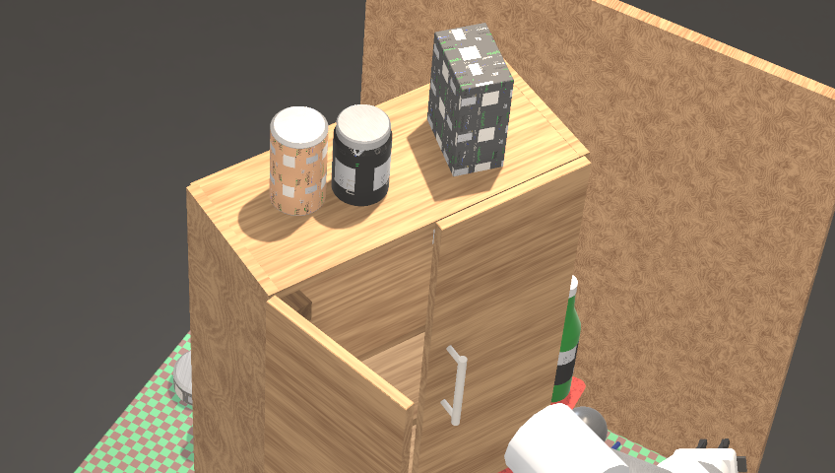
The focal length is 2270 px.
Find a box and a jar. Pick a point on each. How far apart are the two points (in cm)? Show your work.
Box: pixel (470, 99), depth: about 259.8 cm
Jar: pixel (361, 155), depth: about 258.0 cm
Difference in the image plane: about 14.0 cm
Depth difference = 259.8 - 258.0 = 1.8 cm
Total distance = sqrt(difference in the image plane^2 + depth difference^2) = sqrt(14.0^2 + 1.8^2) = 14.1 cm
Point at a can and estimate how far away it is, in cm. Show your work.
Location: (298, 160)
Edges: (299, 106), (299, 215)
Apparent size = 215 - 106 = 109 px
Physical size: about 13.1 cm
Distance from the camera = focal length * physical size / apparent size = 2270 * 13.1 / 109 = 272.8 cm
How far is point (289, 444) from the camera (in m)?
2.708
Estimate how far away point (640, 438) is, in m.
3.775
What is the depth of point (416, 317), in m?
2.794
